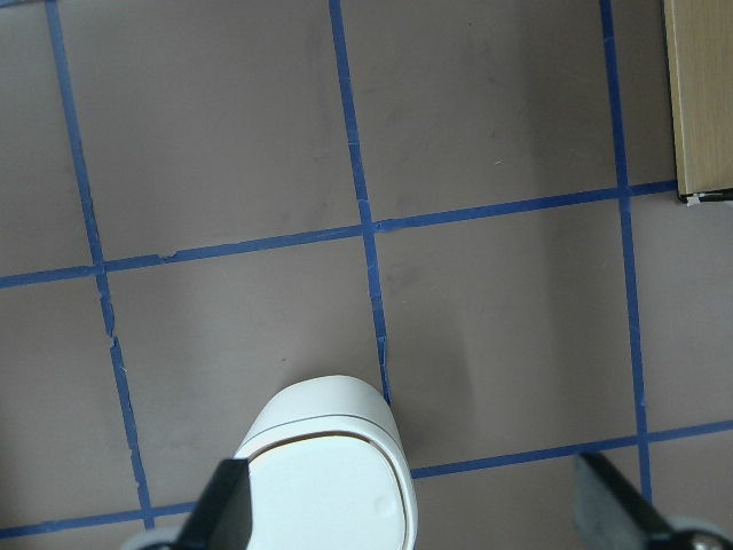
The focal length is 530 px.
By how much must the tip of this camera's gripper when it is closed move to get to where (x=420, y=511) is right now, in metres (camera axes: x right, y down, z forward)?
(0.035, 0.172, 0.352)

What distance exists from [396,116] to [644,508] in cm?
40.2

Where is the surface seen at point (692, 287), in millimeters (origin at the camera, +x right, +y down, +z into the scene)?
(300, 15, 496)

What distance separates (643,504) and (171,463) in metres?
0.474

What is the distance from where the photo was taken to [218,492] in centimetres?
12.4

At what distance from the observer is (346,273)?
483 mm

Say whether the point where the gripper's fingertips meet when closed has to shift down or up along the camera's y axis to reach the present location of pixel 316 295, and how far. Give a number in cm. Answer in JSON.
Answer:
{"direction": "up", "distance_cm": 3.9}

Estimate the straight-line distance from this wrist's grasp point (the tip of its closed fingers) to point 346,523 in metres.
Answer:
0.236

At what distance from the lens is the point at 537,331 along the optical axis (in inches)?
19.52

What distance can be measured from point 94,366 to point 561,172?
460 millimetres

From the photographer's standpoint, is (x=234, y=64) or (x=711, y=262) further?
(x=711, y=262)

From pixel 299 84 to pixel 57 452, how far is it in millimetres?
405

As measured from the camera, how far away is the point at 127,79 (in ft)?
1.494

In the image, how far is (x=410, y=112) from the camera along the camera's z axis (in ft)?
1.535

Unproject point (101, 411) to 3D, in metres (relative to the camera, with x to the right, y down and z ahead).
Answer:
(-0.252, 0.130, 0.489)

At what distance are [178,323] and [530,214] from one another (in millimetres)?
337

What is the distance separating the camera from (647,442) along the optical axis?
0.512 meters

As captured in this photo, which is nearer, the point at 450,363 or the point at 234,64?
the point at 234,64

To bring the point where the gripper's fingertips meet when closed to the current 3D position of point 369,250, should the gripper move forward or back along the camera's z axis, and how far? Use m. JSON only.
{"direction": "forward", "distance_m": 0.322}

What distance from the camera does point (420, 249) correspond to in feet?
1.585

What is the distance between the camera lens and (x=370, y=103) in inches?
18.33

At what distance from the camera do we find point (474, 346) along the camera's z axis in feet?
1.626

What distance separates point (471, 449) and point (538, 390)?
8.6cm

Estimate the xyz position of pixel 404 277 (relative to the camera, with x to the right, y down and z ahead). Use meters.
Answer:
(0.029, 0.006, 0.486)
